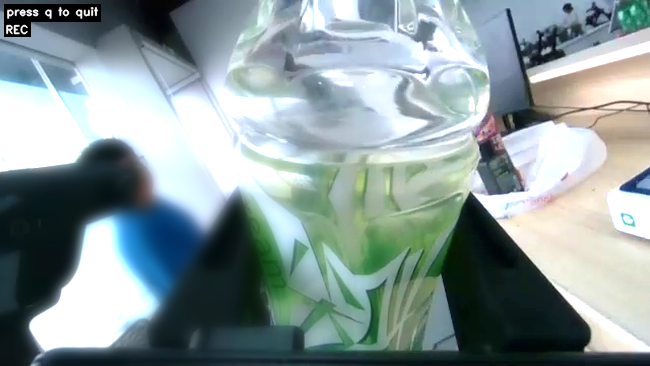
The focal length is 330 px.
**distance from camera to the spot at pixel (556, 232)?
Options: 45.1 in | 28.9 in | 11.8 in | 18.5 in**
18.5 in

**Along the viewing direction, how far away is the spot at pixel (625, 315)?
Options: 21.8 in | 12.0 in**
12.0 in

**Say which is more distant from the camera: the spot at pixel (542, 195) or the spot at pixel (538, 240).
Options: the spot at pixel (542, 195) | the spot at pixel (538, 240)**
the spot at pixel (542, 195)

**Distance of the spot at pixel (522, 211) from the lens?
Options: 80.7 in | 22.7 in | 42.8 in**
22.7 in

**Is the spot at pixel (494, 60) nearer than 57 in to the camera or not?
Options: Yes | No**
Yes

